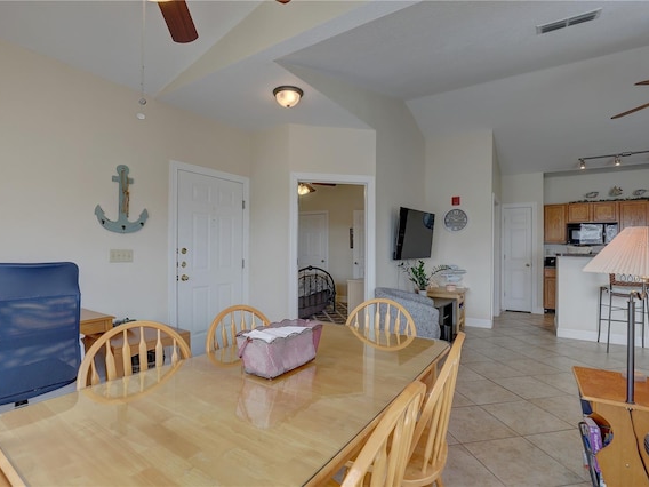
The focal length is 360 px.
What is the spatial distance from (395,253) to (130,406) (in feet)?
12.7

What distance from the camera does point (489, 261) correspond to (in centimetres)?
534

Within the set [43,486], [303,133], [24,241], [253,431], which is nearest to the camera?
[43,486]

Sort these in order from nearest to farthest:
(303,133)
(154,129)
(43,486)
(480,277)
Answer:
(43,486), (154,129), (303,133), (480,277)

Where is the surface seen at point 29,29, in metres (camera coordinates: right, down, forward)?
(-1.97, -1.43, 2.31)

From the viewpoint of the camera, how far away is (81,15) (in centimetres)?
232

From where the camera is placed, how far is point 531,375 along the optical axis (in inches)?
137

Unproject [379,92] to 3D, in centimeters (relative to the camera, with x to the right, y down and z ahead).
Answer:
(64, -176, 416)

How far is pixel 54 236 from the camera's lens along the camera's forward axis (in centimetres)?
257

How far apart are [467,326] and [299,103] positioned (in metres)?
4.08

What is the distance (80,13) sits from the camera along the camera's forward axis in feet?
7.56

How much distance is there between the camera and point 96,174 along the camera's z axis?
283cm

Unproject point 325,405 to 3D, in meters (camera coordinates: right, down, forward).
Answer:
(0.00, 0.52, 1.14)

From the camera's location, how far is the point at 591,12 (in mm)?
2917

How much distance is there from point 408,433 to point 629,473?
143 cm

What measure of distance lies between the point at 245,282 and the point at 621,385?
3.38 metres

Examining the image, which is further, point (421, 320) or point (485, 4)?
point (421, 320)

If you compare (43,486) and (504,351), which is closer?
(43,486)

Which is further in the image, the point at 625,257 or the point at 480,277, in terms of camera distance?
the point at 480,277

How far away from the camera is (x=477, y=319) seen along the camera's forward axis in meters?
5.44

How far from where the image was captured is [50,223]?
255 cm

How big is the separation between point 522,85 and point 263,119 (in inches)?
125

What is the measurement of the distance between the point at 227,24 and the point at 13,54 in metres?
1.48
